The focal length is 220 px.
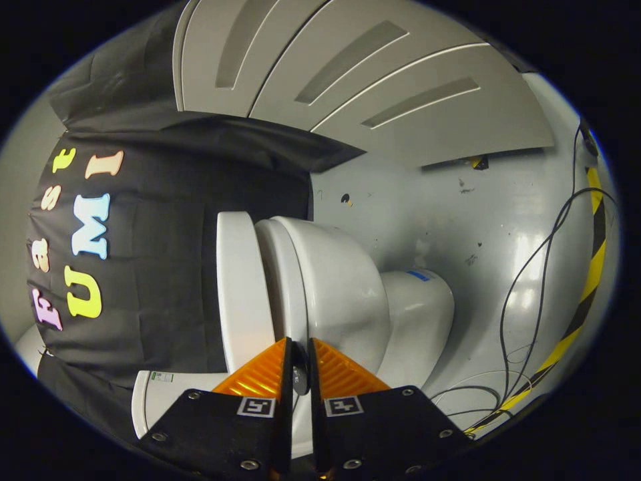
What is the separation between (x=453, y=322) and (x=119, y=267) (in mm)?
1258

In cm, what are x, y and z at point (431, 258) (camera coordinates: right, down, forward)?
(23.2, 4.1, 41.4)

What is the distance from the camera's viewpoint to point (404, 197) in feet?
1.597

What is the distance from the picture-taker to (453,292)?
0.355m

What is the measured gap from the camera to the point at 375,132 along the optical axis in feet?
0.908

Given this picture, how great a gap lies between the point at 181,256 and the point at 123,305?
458mm

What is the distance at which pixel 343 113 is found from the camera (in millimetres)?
237

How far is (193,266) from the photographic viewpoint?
2.795 ft

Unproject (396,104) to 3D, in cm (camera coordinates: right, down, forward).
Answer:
(9.0, -17.9, 19.4)

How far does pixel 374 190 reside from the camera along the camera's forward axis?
57.7 cm

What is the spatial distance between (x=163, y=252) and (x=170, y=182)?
37.9 centimetres

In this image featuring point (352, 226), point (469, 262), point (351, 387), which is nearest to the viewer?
point (351, 387)

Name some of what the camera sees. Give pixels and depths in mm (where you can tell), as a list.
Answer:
- black cloth (157, 268): 781 mm
- lid (239, 286)
- toilet (338, 294)
- floor (491, 220)
- seat (282, 280)

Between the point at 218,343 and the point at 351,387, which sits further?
the point at 218,343

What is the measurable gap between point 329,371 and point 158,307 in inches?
41.32

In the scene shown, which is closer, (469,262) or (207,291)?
(469,262)

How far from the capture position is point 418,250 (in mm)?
446

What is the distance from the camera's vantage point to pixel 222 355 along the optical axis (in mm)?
868
